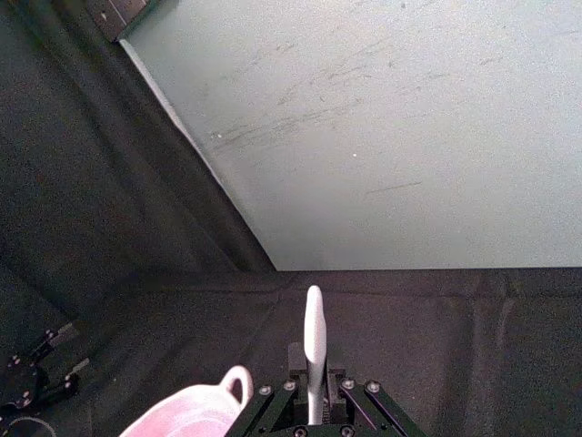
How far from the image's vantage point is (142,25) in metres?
0.790

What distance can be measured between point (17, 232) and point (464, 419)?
0.900 metres

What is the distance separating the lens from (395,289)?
407 mm

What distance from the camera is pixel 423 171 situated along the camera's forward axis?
0.682 metres

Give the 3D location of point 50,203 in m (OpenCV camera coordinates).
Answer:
(-0.552, -0.036, 0.816)

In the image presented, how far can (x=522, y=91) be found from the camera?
526 millimetres

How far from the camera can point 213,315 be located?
22.05 inches

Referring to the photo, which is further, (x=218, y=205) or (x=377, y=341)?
(x=218, y=205)

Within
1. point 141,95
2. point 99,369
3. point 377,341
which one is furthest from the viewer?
point 141,95

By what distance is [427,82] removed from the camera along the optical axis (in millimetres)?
581

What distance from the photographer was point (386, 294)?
0.407 m

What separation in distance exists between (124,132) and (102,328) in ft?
1.512

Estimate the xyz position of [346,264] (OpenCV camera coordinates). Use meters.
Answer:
(0.150, 0.120, 0.951)

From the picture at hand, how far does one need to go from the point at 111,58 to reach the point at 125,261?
0.497 m

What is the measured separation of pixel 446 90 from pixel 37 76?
83.7 centimetres

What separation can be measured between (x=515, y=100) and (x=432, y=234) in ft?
1.021

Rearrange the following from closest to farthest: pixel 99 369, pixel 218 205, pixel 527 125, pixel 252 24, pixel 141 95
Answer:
pixel 527 125 → pixel 99 369 → pixel 252 24 → pixel 141 95 → pixel 218 205

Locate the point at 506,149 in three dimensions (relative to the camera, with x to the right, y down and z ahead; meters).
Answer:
(0.357, -0.115, 0.587)

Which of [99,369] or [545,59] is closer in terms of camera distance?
[545,59]

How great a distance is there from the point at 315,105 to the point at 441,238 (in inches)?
15.13

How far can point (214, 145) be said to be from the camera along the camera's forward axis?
3.017 feet

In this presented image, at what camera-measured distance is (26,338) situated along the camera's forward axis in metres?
0.793

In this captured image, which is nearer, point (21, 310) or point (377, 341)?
point (377, 341)
